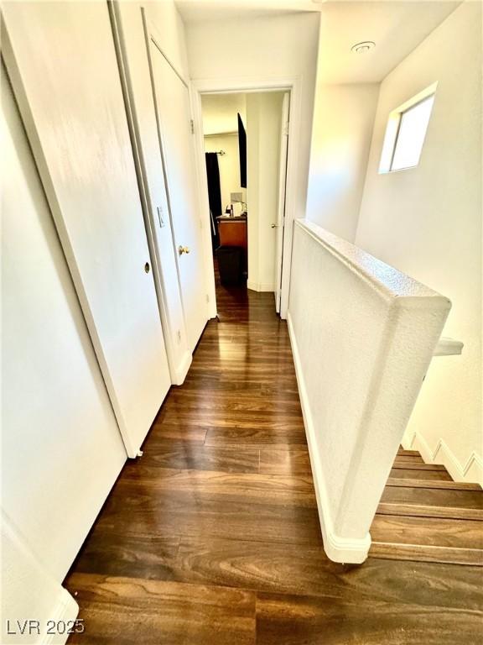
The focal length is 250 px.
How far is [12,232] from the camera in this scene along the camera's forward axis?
0.71 metres

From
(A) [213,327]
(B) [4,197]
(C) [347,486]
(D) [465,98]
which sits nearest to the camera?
(B) [4,197]

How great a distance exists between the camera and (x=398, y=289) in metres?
0.57

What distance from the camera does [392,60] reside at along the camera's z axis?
2545mm

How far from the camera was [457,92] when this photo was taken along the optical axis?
5.72 feet

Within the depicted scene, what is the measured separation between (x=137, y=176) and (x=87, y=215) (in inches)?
20.9

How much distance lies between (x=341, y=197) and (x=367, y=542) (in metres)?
3.90

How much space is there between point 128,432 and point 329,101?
14.1 ft

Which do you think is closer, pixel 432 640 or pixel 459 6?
pixel 432 640

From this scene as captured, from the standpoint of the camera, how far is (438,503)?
1.17 meters

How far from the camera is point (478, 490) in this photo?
1259mm

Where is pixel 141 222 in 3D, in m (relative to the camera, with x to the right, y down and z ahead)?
(-0.55, -0.55, 1.35)

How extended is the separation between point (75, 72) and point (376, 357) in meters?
1.37

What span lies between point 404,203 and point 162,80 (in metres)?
2.30

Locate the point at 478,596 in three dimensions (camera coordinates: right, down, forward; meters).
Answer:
(0.80, 0.92, 0.84)

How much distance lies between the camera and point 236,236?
3.83 meters

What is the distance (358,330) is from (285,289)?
2057 mm

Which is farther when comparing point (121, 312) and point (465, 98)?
point (465, 98)

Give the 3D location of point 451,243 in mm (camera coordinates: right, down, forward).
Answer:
(1461, -545, 1721)

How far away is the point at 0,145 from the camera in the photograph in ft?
2.22

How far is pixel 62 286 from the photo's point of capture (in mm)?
886

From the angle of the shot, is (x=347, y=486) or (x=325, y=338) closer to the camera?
(x=347, y=486)

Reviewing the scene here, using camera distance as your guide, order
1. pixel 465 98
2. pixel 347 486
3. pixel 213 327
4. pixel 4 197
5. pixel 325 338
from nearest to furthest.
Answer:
pixel 4 197 → pixel 347 486 → pixel 325 338 → pixel 465 98 → pixel 213 327
